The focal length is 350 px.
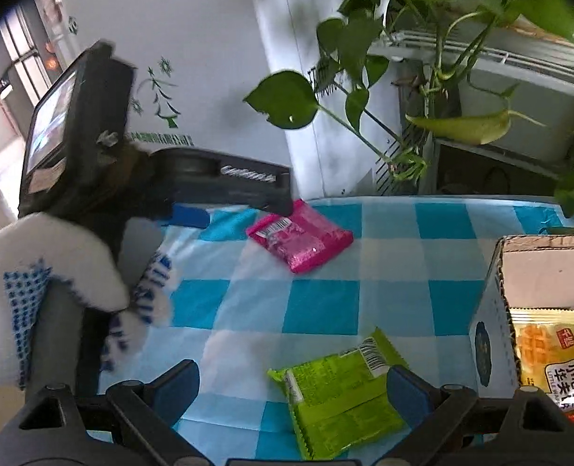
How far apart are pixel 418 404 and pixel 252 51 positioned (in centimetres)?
29.2

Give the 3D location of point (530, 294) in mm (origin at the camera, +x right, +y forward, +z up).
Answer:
(149, 174, -33)

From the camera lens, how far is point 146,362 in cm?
24.6

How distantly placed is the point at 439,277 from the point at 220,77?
10.80 inches

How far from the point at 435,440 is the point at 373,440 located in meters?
0.137

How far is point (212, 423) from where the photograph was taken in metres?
0.199

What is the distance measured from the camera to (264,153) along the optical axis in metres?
0.361

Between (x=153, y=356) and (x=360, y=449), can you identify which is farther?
(x=153, y=356)

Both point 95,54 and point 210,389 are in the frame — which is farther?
point 210,389

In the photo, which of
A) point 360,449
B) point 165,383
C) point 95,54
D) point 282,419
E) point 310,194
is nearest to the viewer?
point 165,383

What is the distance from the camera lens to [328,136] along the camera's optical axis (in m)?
0.378

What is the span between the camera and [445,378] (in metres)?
0.194

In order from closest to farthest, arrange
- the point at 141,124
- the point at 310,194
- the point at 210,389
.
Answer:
the point at 210,389 < the point at 310,194 < the point at 141,124

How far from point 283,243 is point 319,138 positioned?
128 mm

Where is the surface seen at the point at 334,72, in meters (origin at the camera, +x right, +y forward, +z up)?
(0.047, 0.328, 0.164)

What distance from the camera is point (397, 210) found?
1.125 ft

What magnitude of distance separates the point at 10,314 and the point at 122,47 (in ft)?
1.285

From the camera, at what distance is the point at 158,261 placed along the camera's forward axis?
0.193m

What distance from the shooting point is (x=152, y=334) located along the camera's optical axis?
267mm

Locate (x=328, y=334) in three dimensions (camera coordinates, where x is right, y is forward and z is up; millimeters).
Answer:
(30, 240, -72)

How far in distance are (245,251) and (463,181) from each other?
0.540 metres

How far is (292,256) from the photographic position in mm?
296
